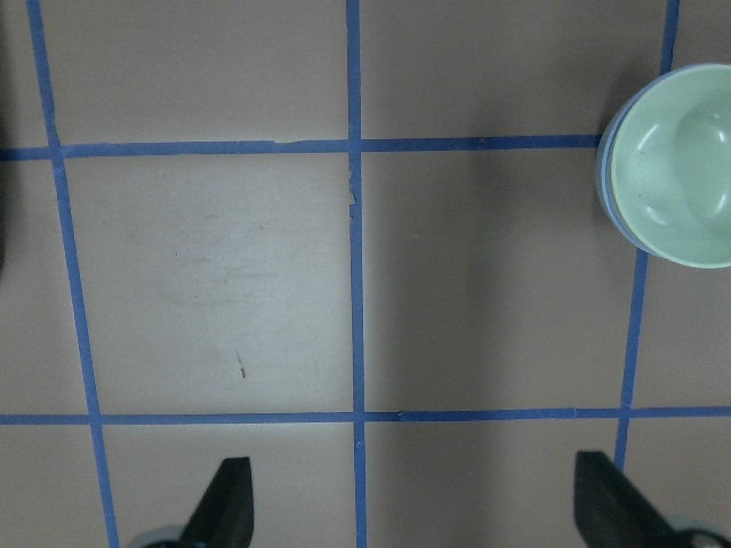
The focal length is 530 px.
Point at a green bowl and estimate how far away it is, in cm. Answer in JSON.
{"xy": [668, 166], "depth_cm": 41.2}
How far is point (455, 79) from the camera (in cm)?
41.2
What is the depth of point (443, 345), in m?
0.465
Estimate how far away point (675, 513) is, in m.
0.504
